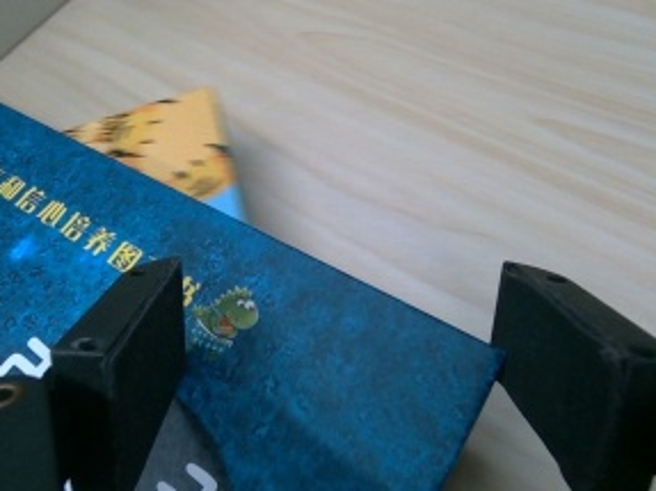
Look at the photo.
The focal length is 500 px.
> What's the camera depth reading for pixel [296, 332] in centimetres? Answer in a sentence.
The range from the camera to pixel [296, 332] is 9.2 cm.
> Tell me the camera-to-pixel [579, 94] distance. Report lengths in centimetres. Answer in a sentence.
Relative to the camera, pixel [579, 94] sits at a depth of 17.3 cm.
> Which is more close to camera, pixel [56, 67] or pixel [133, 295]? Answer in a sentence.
Between pixel [56, 67] and pixel [133, 295], the one more in the foreground is pixel [133, 295].
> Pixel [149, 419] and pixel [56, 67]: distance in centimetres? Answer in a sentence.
Between pixel [149, 419] and pixel [56, 67], the distance is 20.8 cm.
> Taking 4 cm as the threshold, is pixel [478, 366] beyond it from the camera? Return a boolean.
true
